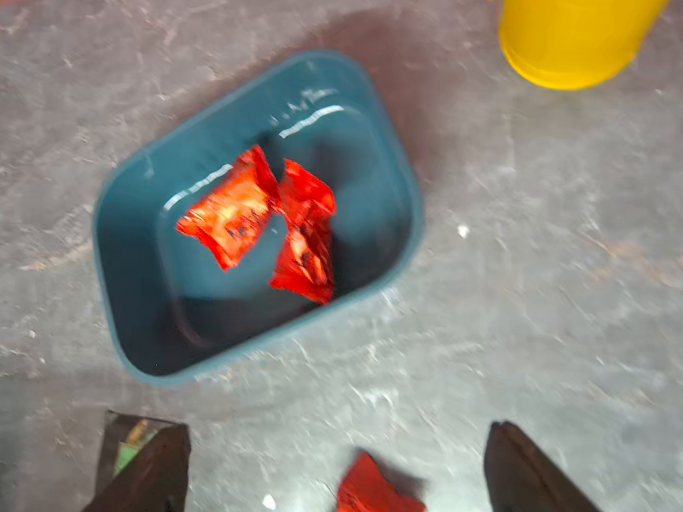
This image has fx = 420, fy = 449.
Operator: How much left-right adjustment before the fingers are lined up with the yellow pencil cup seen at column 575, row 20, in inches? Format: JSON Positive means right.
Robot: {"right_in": 5.0}
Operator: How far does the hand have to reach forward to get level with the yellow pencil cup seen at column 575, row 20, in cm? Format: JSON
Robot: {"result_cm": 17.6}
